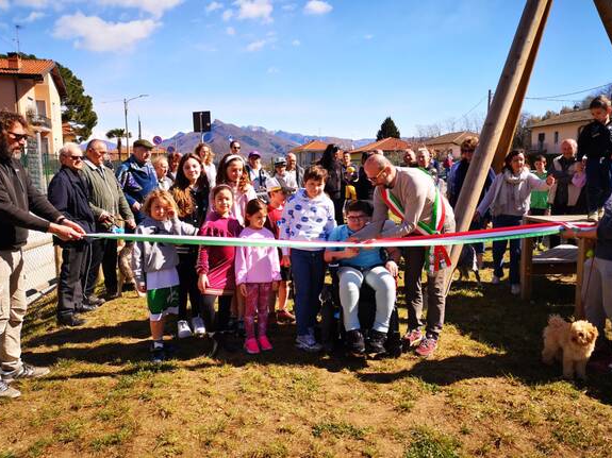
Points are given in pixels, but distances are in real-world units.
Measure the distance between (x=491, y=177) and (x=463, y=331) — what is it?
2.78m

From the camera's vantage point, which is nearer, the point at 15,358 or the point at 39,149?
the point at 15,358

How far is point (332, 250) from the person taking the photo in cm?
434

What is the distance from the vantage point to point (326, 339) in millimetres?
4448

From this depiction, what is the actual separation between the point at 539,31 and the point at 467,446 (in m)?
5.99

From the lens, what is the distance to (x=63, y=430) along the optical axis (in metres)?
3.13

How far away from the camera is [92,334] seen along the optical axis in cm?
510

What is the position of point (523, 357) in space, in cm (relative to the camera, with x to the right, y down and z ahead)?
(215, 128, 427)

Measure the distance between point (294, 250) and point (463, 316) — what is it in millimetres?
2503

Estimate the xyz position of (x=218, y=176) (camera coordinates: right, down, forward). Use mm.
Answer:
(-1024, -612, 5099)

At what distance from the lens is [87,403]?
3517 millimetres

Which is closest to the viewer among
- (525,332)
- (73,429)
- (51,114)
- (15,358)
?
(73,429)

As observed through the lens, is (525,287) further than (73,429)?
Yes

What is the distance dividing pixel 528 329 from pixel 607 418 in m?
1.83

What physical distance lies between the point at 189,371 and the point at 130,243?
3.16 m

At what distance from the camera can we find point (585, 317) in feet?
13.6

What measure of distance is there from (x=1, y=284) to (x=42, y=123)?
45416mm

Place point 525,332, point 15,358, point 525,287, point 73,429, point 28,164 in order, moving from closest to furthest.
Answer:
point 73,429 < point 15,358 < point 525,332 < point 525,287 < point 28,164

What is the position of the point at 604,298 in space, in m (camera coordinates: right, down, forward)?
(2.61, 0.61, 3.78)

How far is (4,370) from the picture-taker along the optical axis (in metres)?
3.82

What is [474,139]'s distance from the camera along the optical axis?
21.1 feet

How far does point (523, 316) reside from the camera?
5.42 metres

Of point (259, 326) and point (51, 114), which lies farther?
point (51, 114)
